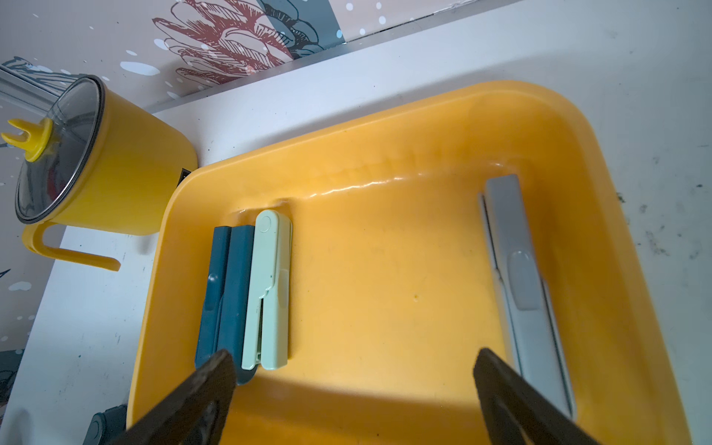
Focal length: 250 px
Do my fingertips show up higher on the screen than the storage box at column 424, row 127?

no

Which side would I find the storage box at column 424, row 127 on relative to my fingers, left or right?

right

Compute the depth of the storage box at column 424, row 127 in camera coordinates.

18.4 cm

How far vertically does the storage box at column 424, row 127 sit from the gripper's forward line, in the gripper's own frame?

up 6.2 cm

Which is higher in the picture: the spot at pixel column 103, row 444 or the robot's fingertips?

the robot's fingertips

